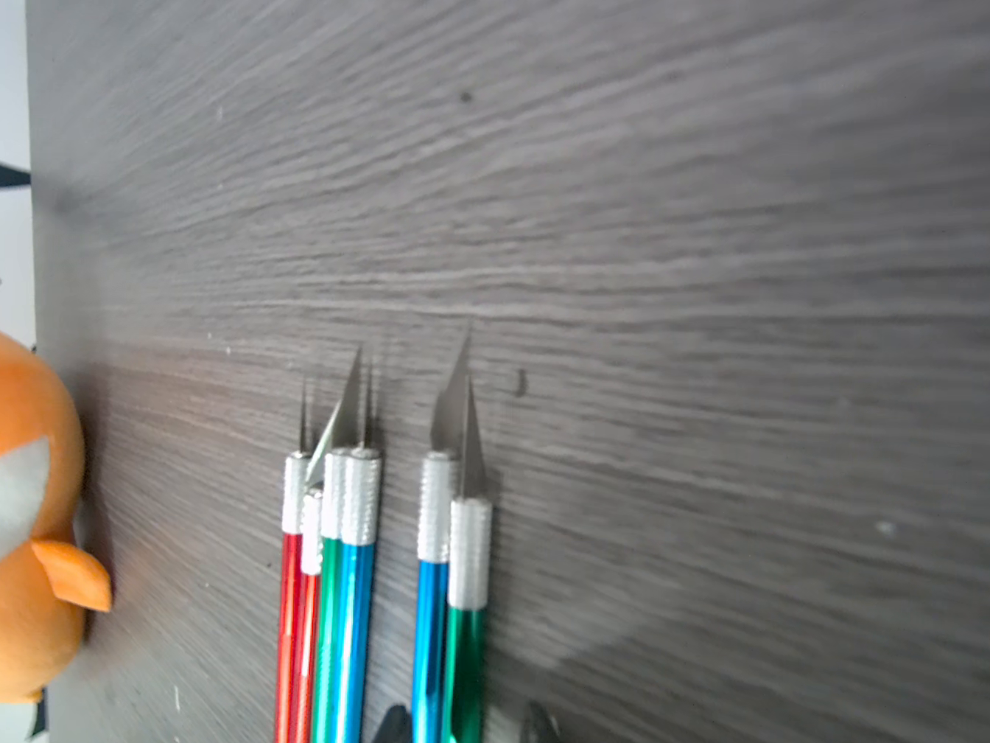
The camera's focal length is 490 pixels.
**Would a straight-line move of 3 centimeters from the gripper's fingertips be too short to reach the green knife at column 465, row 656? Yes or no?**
No.

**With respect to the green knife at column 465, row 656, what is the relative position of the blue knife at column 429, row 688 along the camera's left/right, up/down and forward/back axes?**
Left 0.7 centimeters, down 0.7 centimeters, forward 0.2 centimeters.

